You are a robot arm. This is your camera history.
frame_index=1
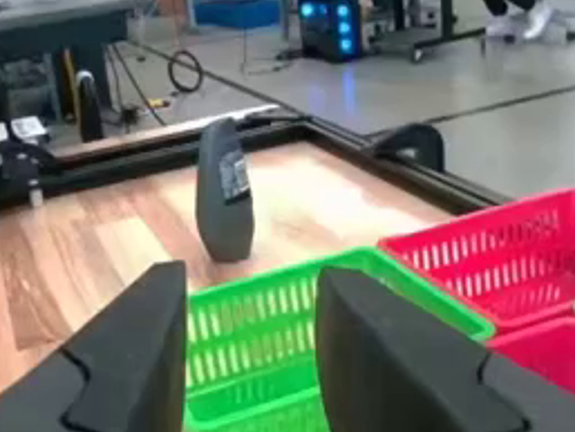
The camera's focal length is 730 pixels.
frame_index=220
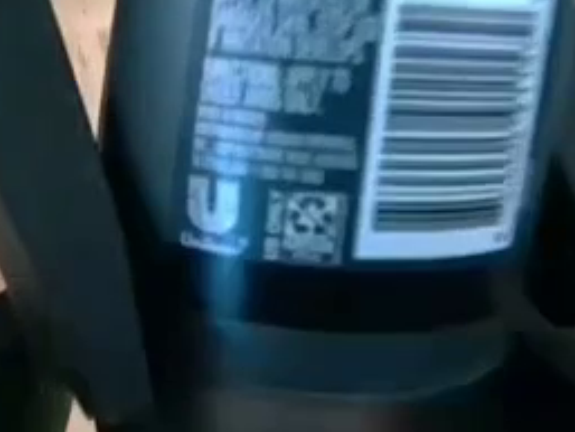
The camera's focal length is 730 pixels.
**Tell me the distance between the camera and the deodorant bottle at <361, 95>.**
Seen from the camera, the deodorant bottle at <361, 95> lies at a depth of 0.2 feet.

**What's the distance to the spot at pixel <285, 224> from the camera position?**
From the look of it, the spot at pixel <285, 224> is 0.2 feet from the camera.

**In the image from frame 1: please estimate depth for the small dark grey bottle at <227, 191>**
The small dark grey bottle at <227, 191> appears at a camera distance of 1.8 feet.

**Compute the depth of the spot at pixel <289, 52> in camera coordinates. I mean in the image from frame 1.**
The spot at pixel <289, 52> has a depth from the camera of 17.4 feet.

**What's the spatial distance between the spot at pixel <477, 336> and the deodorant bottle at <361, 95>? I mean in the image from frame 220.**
The real-world distance between the spot at pixel <477, 336> and the deodorant bottle at <361, 95> is approximately 0.1 feet.

